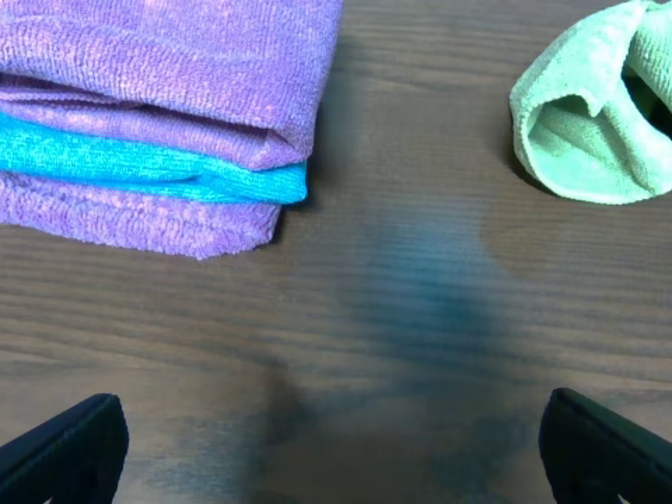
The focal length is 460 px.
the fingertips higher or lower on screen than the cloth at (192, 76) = lower
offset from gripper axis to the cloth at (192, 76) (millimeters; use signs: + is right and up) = (-47, +58)
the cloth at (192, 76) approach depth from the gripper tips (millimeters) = 102
